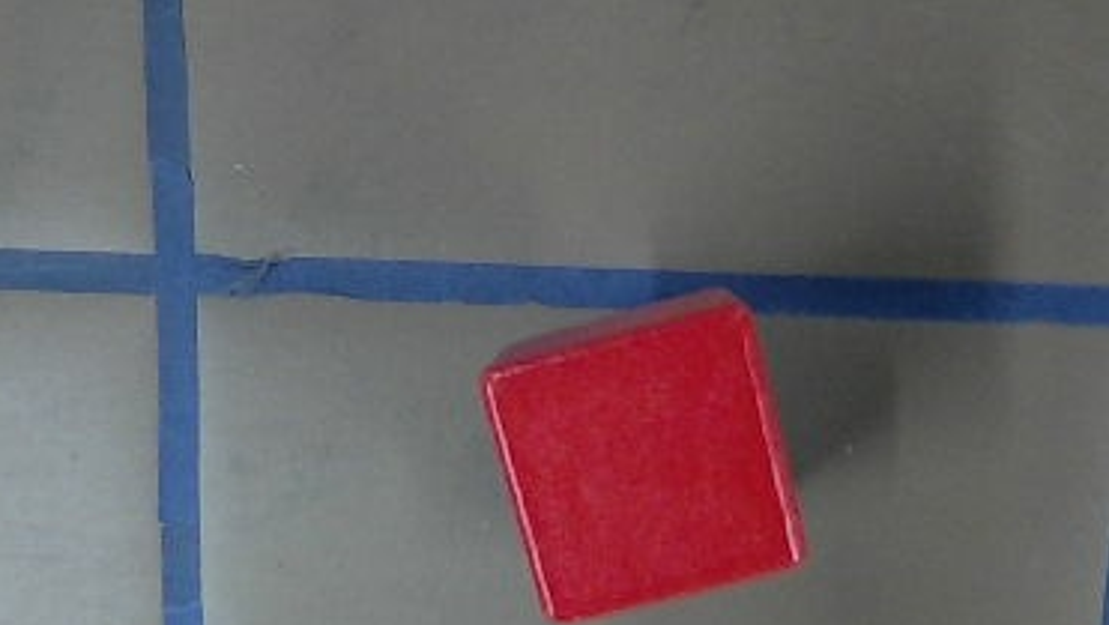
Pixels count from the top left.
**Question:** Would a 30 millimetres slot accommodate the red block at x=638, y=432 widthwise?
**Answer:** nope

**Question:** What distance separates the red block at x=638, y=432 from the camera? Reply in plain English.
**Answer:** From the viewpoint of this photo, the red block at x=638, y=432 is 0.251 metres away.

